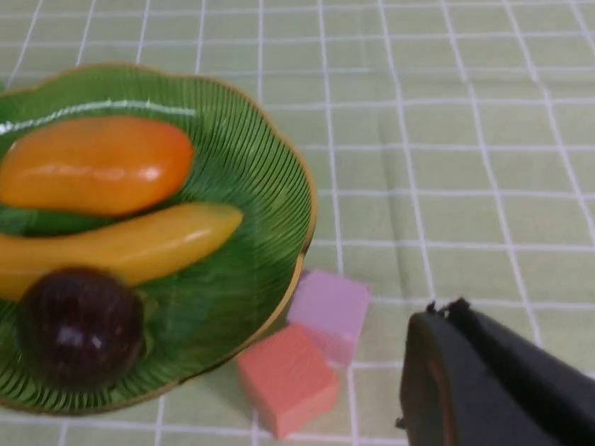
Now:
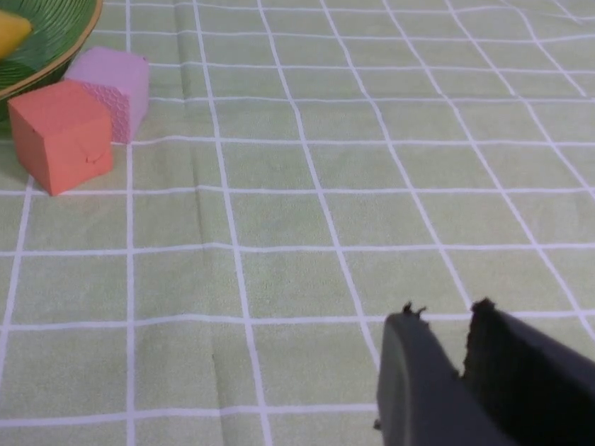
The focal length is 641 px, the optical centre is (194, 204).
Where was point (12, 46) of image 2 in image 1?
[225, 239]
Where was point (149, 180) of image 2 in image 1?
[375, 422]
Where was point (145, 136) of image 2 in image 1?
[366, 356]
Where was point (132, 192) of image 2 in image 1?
[357, 440]
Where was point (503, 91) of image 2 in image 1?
out of view
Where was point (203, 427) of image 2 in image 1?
out of view
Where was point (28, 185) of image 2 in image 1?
[253, 422]
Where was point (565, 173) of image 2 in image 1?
out of view
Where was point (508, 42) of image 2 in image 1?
out of view
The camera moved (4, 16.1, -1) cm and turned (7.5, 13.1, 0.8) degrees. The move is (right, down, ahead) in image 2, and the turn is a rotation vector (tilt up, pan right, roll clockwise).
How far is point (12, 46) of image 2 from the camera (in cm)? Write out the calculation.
In image 1: (225, 239)
Lens distortion: small
Corrected for the turn = (225, 239) rotated by (-7.5, -13.1, -0.8) degrees = (77, 326)
Disparity in y = 326 - 46 = 280 px
Pixels from centre = 326 - 204 = 122 px
Depth = (focal length * move down - pixels from centre * move ahead) / disparity = (641 * 16.1 - 122 * (-1)) / 280 = (10320.1 - (-122)) / 280 = 10442.1 / 280 = 37.3 cm
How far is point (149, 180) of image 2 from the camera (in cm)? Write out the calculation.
In image 1: (375, 422)
Lens distortion: small
Corrected for the turn = (375, 422) rotated by (-7.5, -13.1, -0.8) degrees = (233, 509)
Disparity in y = 509 - 180 = 329 px
Pixels from centre = 509 - 204 = 305 px
Depth = (focal length * move down - pixels from centre * move ahead) / disparity = (641 * 16.1 - 305 * (-1)) / 329 = (10320.1 - (-305)) / 329 = 10625.1 / 329 = 32.3 cm
